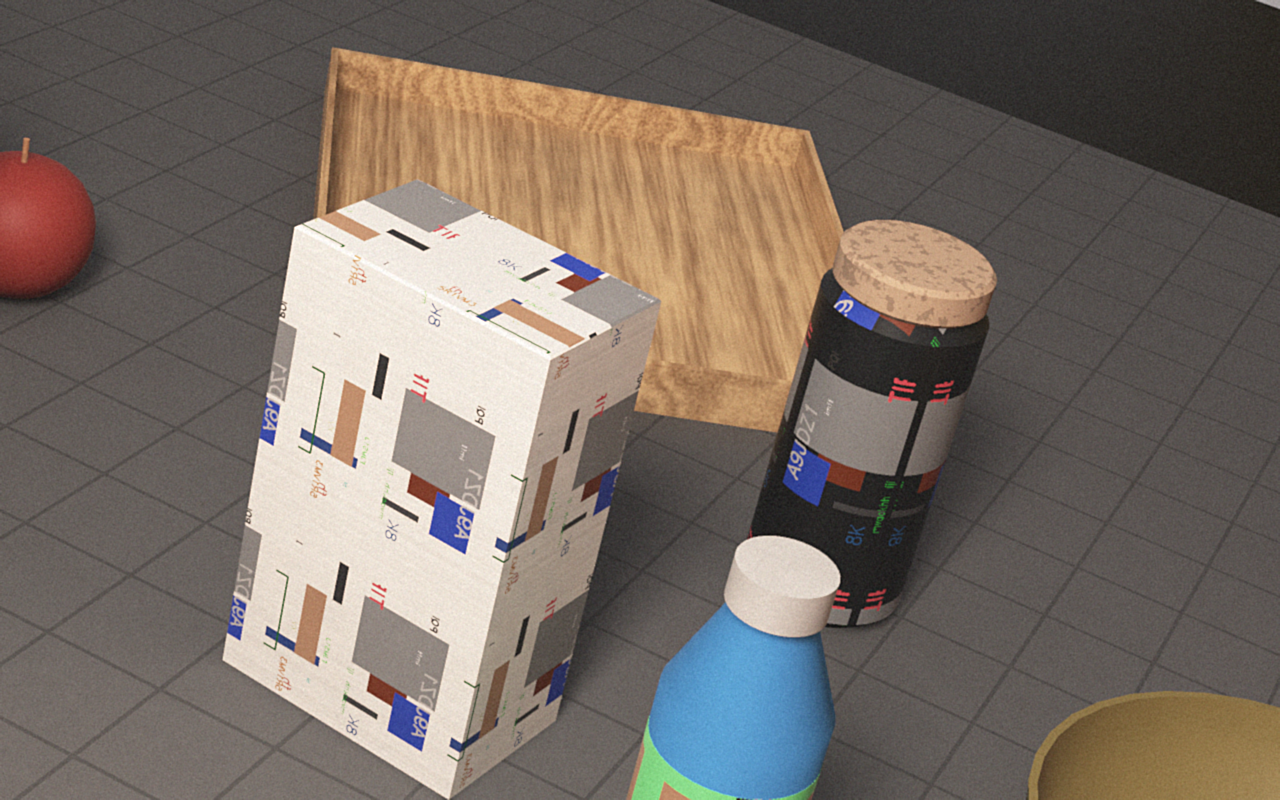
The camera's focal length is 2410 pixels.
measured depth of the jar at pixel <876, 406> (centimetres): 87.2
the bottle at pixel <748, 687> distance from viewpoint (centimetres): 66.4
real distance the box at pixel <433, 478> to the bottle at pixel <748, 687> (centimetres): 13.6
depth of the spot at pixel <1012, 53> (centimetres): 447.5
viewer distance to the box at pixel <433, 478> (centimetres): 74.6
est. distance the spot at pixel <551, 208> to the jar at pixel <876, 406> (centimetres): 35.9
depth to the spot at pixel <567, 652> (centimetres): 81.8
